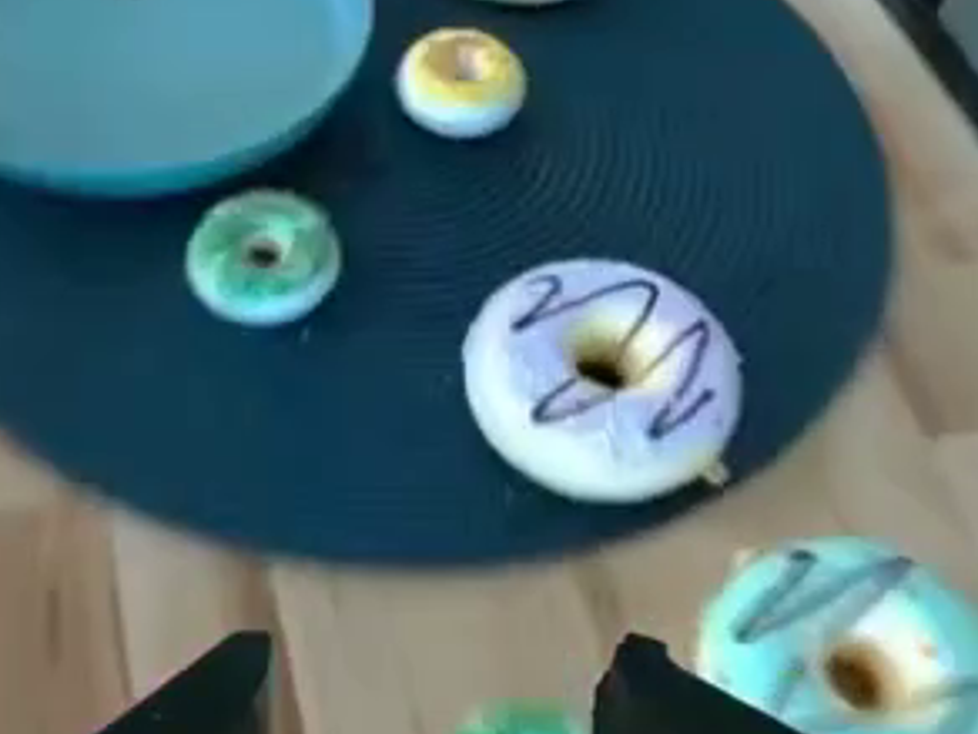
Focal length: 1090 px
Before the grasp: does the green-sprinkled donut at x=262, y=249 fit within a 2.4 centimetres grip aperture? nope
What's the z-distance of the green-sprinkled donut at x=262, y=249 from the camera, in cm? No need to be exact. Spell it out. thirty-seven centimetres
